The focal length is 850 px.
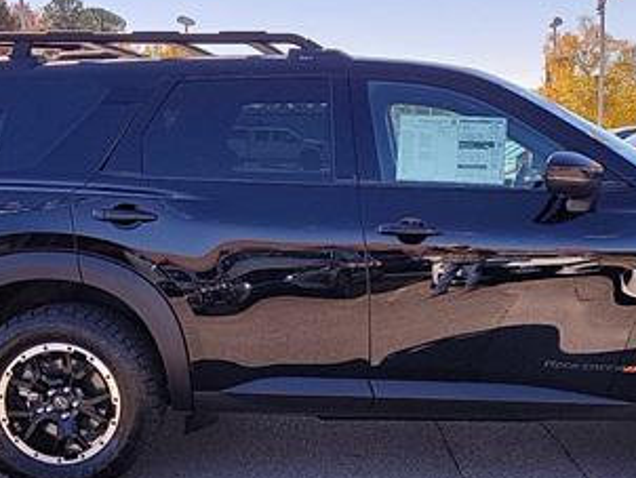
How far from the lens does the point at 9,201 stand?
149 inches

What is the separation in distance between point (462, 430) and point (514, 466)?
1.74 feet

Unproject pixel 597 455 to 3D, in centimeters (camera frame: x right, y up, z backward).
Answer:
(138, -107, -405)

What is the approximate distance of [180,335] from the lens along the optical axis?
3.68m

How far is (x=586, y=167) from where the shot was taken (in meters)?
3.35

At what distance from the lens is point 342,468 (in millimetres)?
4003

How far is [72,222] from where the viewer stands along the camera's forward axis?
3724mm

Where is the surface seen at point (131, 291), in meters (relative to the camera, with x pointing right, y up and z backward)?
(-0.79, -0.23, -3.67)

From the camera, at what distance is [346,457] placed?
4.14 m

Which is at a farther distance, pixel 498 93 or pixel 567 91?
pixel 567 91

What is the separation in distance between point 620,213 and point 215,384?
1.88 m

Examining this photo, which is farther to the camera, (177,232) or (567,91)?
(567,91)

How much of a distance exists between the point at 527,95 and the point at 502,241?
2.35ft

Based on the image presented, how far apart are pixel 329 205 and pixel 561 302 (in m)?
1.06

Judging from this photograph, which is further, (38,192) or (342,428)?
(342,428)

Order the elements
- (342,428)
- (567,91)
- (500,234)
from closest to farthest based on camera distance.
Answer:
(500,234)
(342,428)
(567,91)

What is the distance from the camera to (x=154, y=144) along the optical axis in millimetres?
3794

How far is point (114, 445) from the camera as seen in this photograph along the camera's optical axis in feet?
12.4

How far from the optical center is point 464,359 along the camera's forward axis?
3.53 m

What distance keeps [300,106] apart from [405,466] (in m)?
1.76

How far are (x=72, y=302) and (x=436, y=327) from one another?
64.4 inches

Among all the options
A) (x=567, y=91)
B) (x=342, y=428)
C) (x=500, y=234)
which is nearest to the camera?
(x=500, y=234)

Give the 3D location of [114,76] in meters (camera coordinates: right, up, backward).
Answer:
(-0.90, 0.72, -3.91)
